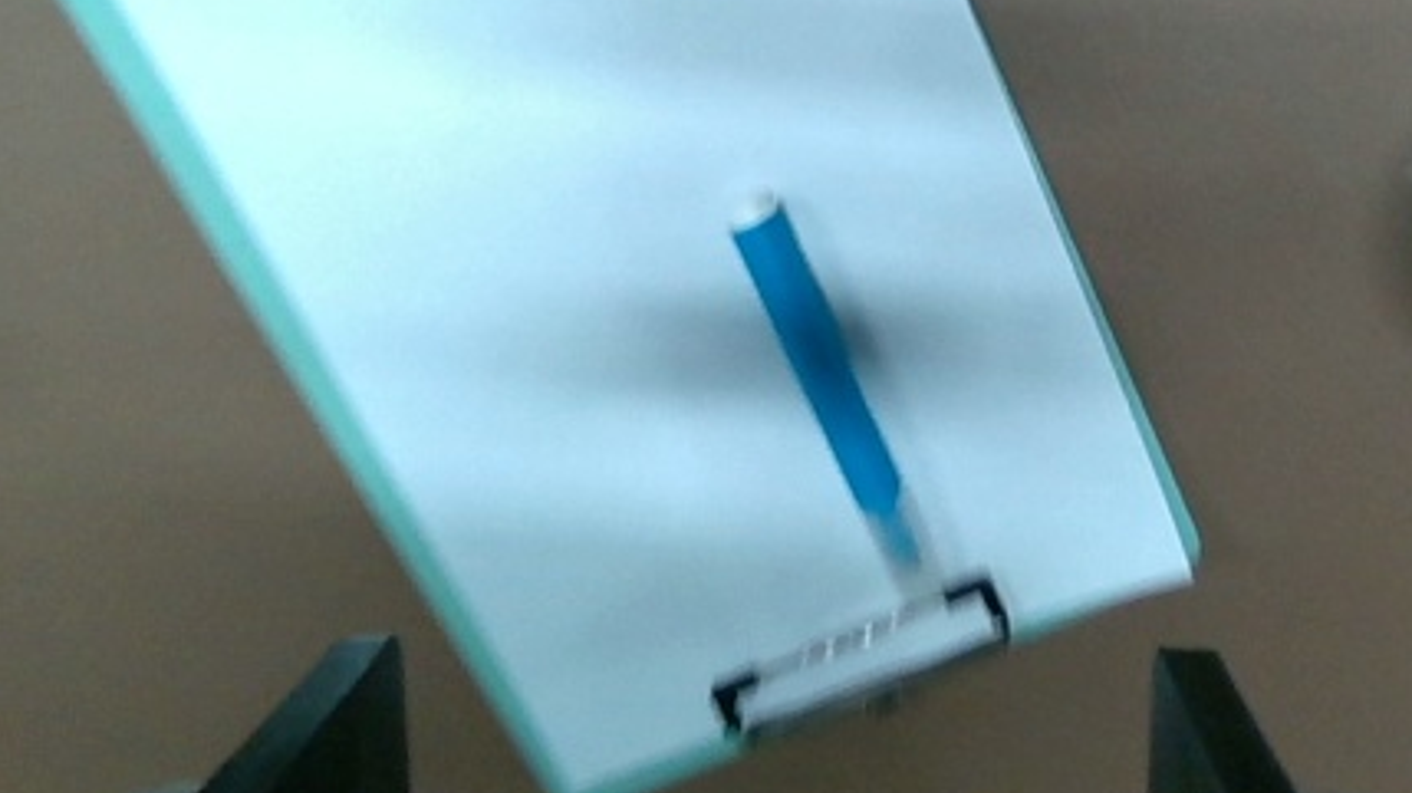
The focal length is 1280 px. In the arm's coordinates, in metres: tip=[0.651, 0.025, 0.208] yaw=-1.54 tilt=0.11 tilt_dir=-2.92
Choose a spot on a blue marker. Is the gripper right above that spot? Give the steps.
Blue marker: pixel (768, 241)
Where the gripper would land: (812, 269)
Gap right in the image ~ -0.012 m
Gap up in the image ~ 0.008 m
Image right, in the arm's axes = (cos(yaw), sin(yaw)) = (cos(-1.54), sin(-1.54)) = (0.031, -1.000)
Image up, in the arm's axes = (-sin(yaw), cos(yaw)) = (1.000, 0.031)
Move = gap right * image right + gap up * image up = -0.012 * (0.031, -1.000) + 0.008 * (1.000, 0.031) = (0.008, 0.012) m
New position = tip + move = (0.651, 0.025) + (0.008, 0.012) = (0.659, 0.037) m
Length of the move = sqrt(0.008**2 + 0.012**2) = 0.014 m
Lined up (within 0.02 m)? 0.014 < 0.02, so yes
